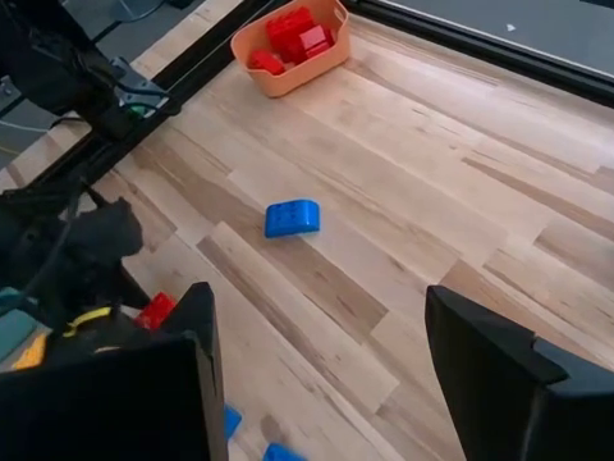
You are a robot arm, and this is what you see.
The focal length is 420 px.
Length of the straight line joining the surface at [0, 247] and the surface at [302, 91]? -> 39.9cm.
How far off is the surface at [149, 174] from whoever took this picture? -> 59.0cm.
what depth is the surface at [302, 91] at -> 58.0cm.
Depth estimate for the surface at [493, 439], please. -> 7.2cm.
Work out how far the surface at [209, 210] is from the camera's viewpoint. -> 52.5cm.
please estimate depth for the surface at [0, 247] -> 32.2cm.
